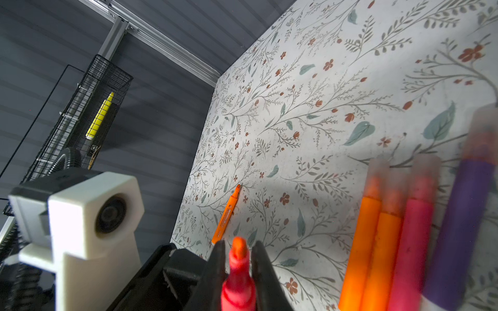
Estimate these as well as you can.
Prompt: Is the straight-line distance between the gripper's fingertips and the translucent pen cap at (379, 164) at most 6.8 centimetres? (Y/N)
Response: N

Prompt: The translucent pen cap at (379, 164) won't move. To reach it, does the pink pen at (405, 296) go up or down in the image?
Response: Up

Prompt: Which sideways direction is away from the orange pen at (379, 279) for the gripper, left or right?
Response: Left

Prompt: what side of the pink pen at (405, 296) is the gripper on, horizontally speaking, in this image?
Response: Left

Prompt: Please state whether the orange pen at (379, 279) is down or up from the translucent pen cap at (379, 164) in the image frame.
Response: Down

